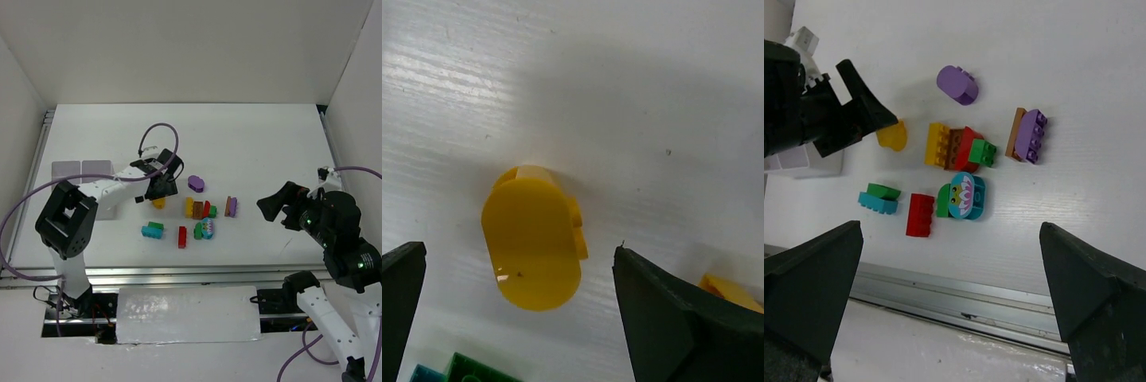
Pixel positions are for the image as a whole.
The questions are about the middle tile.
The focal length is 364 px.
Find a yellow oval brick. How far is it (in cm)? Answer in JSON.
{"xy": [532, 238], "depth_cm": 15.8}
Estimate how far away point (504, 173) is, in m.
0.182
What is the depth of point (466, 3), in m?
0.161
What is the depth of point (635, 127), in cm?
17.5
